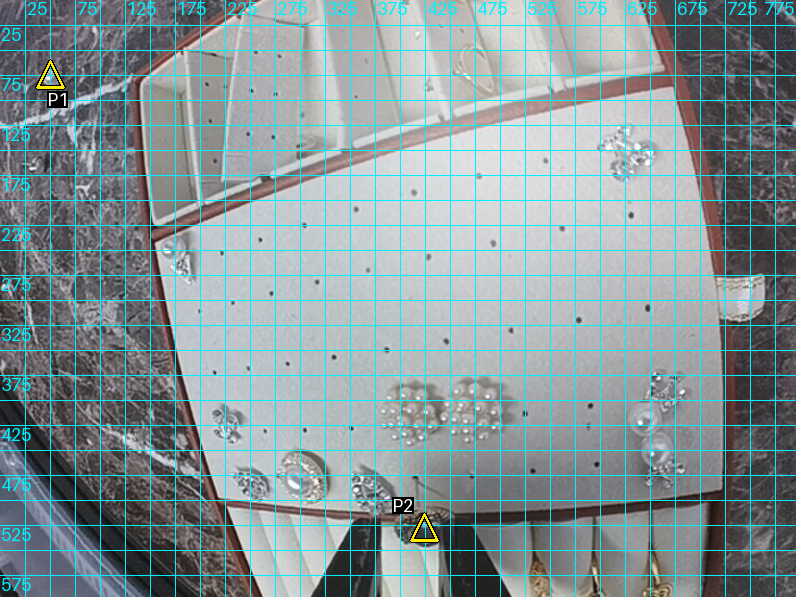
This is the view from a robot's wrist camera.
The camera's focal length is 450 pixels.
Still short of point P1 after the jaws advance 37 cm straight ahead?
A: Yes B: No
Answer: B
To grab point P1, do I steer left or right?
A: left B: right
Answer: A
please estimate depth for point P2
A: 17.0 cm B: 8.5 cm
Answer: B
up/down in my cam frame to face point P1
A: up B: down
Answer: A
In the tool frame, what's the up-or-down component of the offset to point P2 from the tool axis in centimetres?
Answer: Up by 0.9 cm
